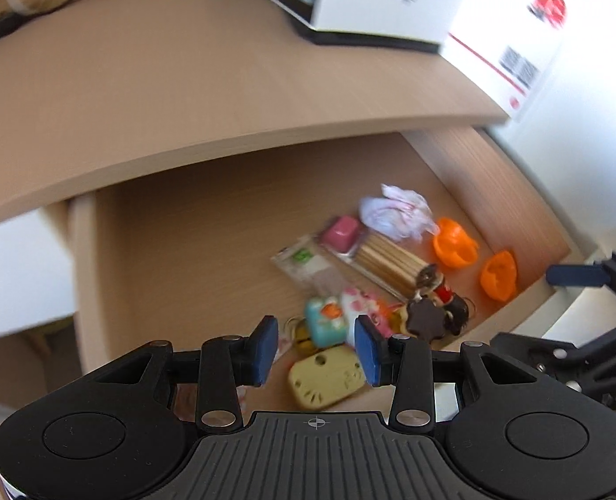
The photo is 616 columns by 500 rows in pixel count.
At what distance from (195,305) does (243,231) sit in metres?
0.086

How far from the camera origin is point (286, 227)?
1.054 feet

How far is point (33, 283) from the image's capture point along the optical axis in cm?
21.0

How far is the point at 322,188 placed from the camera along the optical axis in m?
0.359

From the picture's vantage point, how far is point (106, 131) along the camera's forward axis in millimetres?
191

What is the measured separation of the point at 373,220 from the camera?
31.4 cm

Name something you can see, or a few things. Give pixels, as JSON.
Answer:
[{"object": "yellow toy", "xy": [326, 378]}, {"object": "teal toy", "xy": [323, 320]}]

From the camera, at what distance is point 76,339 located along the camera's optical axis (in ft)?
2.536

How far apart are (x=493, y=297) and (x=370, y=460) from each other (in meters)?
0.310

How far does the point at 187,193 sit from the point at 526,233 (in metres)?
0.355

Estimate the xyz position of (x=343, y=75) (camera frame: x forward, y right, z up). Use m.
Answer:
(0.283, 0.033, 0.166)

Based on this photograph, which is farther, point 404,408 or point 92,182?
point 92,182

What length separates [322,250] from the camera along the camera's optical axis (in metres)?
0.313

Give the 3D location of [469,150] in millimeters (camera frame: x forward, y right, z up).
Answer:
(327, 180, 110)

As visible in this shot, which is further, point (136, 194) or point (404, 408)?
point (136, 194)

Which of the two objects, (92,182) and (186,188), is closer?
(92,182)

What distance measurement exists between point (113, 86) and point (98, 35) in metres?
0.172

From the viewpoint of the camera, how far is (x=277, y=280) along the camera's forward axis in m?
0.288
